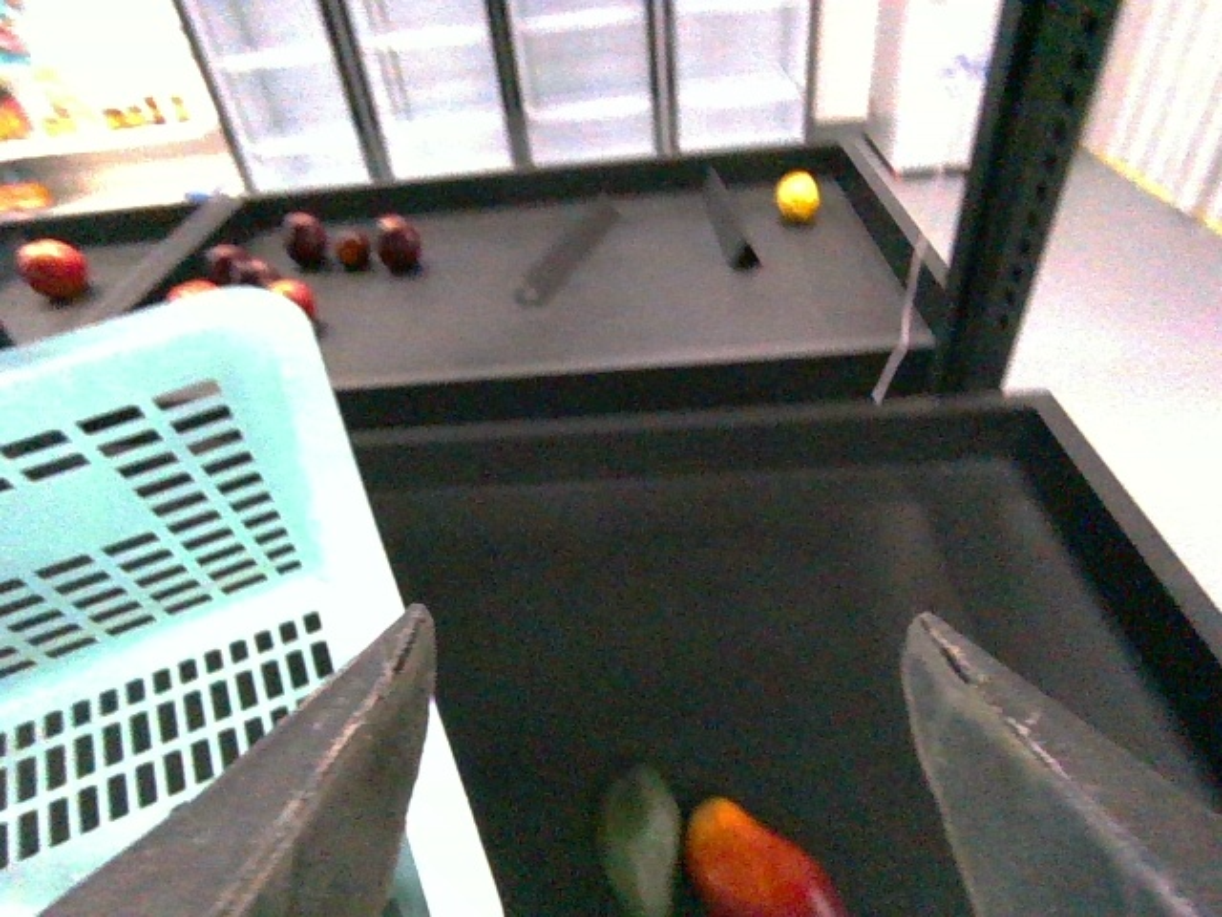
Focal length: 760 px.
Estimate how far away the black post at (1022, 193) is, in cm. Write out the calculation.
Actual span: about 7.6 cm
Endpoints: (969, 178), (1057, 204)
Span in the image = sqrt((1057 - 969)^2 + (204 - 178)^2) = 92 px
Depth = focal length * actual span / span in the image = 760 * 7.6 / 92 = 62.8 cm
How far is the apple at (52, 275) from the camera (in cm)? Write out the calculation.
Actual span: about 10.3 cm
Endpoints: (52, 239), (52, 297)
Span in the image = 297 - 239 = 58 px
Depth = focal length * actual span / span in the image = 760 * 10.3 / 58 = 135.0 cm
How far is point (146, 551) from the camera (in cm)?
35.9
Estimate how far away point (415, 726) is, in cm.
8.8
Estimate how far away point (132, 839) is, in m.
0.35
